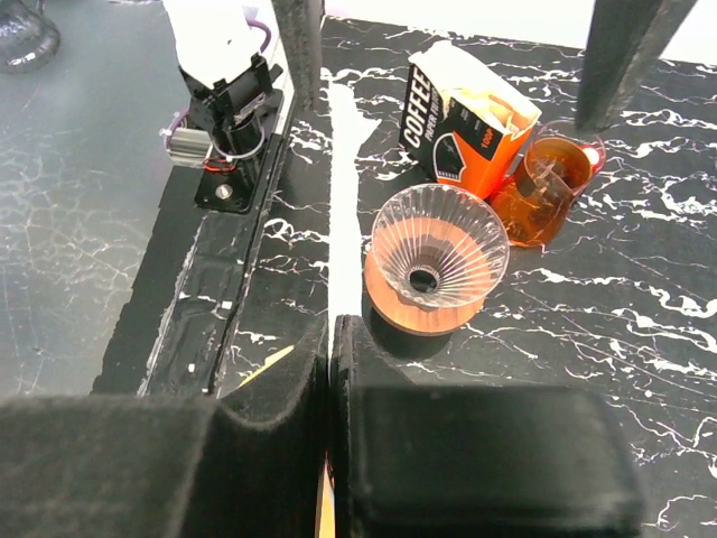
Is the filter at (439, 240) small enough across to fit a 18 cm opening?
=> yes
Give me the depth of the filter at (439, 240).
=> about 0.361 m
